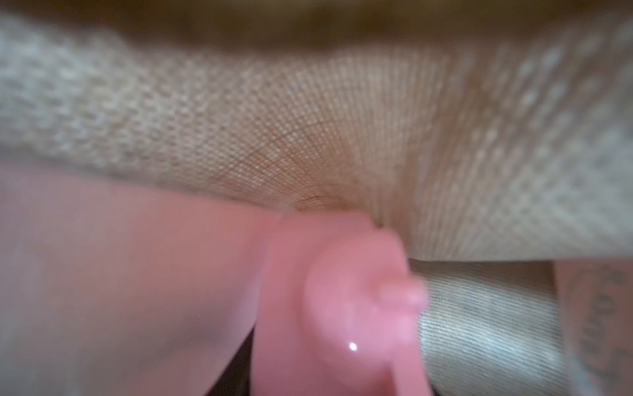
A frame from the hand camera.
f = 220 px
Input: Give me the range from the camera to the surface at [306, 113]. No need to be exact.
Output: It's about 5cm away.
Input: How far off is the surface at [229, 367] from whoever took this picture? No need to be exact.
Output: 7cm or so.
Input: How far is the surface at [306, 113] away from the surface at [229, 367]? No need to be exact.
Output: I get 7cm.
